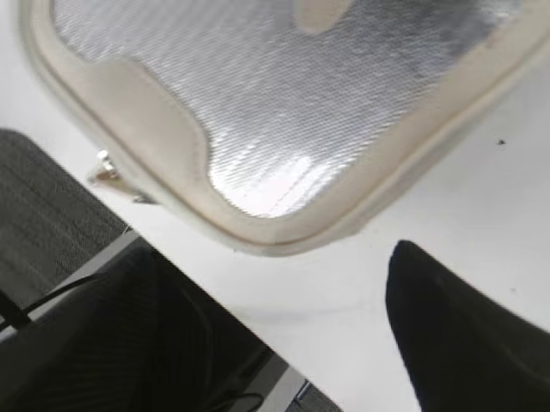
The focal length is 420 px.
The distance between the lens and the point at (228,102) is 0.152 meters.
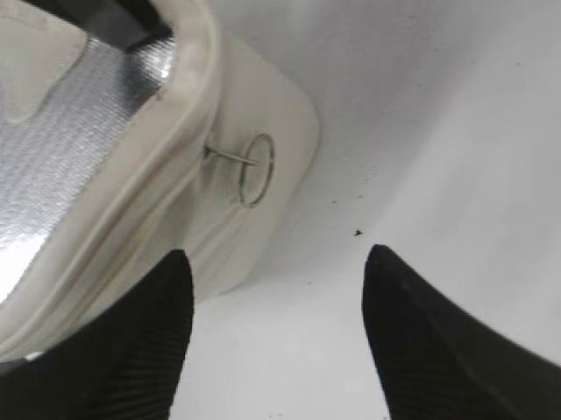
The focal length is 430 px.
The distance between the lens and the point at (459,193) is 0.202 meters.
